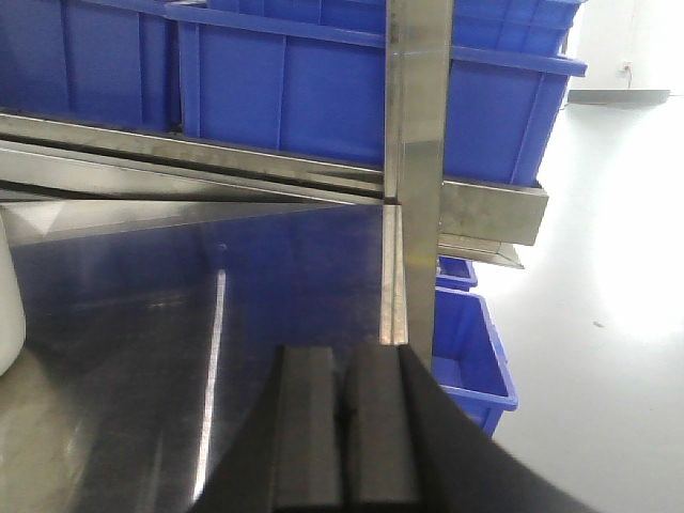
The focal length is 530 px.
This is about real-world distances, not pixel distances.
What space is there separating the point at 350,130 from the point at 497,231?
0.771 feet

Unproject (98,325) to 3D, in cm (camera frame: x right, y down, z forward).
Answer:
(-17.4, 6.2, 37.7)

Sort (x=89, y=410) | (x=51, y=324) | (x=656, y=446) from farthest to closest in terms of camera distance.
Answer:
1. (x=656, y=446)
2. (x=51, y=324)
3. (x=89, y=410)

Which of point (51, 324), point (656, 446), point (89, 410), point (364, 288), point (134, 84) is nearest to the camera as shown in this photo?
point (89, 410)

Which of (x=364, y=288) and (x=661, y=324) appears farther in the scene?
(x=661, y=324)

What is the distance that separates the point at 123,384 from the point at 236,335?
0.079 metres

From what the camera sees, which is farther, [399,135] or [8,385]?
[399,135]

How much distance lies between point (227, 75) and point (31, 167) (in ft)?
0.817

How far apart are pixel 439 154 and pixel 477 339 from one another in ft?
2.878

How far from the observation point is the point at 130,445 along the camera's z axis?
0.914 ft

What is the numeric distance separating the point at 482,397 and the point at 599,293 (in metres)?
1.666

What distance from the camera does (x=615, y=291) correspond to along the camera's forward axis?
242.5 cm

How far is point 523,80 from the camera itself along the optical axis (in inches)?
23.92

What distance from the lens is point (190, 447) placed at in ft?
0.917

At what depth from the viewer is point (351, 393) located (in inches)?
3.85

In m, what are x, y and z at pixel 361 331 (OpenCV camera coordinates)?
(0.013, 0.068, 0.379)

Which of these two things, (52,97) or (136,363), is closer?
(136,363)

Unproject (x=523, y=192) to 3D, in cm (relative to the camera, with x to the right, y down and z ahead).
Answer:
(22.2, -5.6, 65.5)

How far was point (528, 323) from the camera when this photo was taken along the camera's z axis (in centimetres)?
219.4

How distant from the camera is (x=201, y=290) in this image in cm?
42.5

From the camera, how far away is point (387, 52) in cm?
52.1

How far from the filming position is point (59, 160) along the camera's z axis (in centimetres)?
60.3

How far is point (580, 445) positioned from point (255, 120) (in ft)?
4.817
